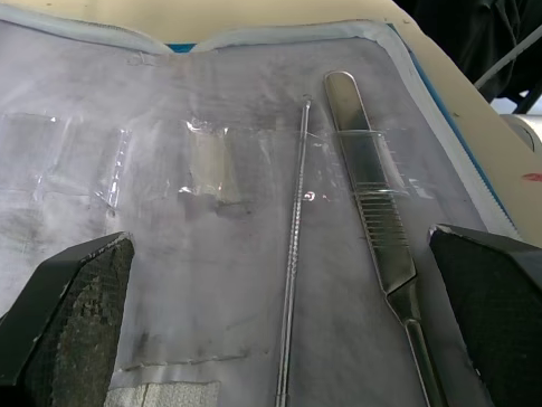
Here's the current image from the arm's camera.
What's the depth to the spot at pixel (x=417, y=120)? I need it in inches. 5.3 inches.
whats closer to the camera the spot at pixel (x=94, y=232) or the spot at pixel (x=112, y=115) The spot at pixel (x=94, y=232).
Depth of the thin probe located at (x=293, y=268) from the viewer? I need it in inches. 3.8 inches.
Which is at a greater distance from the camera, the spot at pixel (x=243, y=292) or the spot at pixel (x=157, y=113)? The spot at pixel (x=157, y=113).
Give me the depth of the spot at pixel (x=278, y=195). I need it in inches. 4.4 inches.
